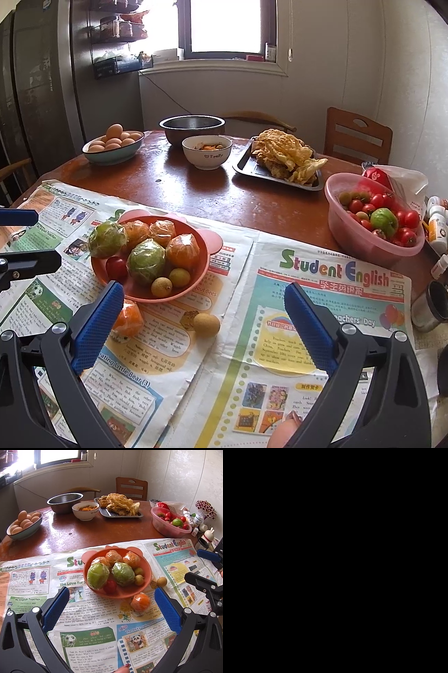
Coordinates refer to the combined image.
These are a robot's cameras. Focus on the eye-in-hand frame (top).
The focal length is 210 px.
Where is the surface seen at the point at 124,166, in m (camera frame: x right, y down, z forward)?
(-0.253, -0.148, 0.483)

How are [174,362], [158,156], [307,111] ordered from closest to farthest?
[174,362], [158,156], [307,111]

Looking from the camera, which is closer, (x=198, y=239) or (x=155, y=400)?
(x=155, y=400)

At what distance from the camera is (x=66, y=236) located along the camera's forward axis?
0.288 meters

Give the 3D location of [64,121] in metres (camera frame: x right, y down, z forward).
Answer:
(-0.683, -0.459, 0.649)

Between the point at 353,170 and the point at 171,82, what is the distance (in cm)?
112.7

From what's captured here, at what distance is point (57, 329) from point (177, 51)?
4.664ft

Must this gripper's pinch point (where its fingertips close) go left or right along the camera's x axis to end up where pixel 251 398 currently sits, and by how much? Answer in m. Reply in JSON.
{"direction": "right", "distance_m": 0.042}

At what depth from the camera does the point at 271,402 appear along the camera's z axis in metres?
0.144

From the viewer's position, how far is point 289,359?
180mm

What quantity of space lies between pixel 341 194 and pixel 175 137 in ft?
1.418

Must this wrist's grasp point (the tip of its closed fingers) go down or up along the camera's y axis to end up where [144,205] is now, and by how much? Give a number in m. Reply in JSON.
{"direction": "up", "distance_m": 0.070}

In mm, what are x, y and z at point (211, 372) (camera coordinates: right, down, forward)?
(-8, 144, 168)

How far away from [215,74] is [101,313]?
1318mm

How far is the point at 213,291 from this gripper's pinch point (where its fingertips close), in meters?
0.121

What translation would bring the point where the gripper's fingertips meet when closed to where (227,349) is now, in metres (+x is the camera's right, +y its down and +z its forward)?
(0.018, 0.088, 0.060)

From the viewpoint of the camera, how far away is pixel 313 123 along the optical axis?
1.097m

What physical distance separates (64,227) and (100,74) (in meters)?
0.855

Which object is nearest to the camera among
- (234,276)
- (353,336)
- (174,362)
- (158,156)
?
(353,336)

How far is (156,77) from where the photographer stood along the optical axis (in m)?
1.047

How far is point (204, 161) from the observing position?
0.439m

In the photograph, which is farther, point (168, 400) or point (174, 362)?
point (174, 362)

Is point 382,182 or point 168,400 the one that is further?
point 382,182

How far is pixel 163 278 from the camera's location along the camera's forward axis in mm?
220

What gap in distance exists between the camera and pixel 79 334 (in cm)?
6.1

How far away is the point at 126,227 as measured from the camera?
0.862 ft

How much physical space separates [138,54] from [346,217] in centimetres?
116.4
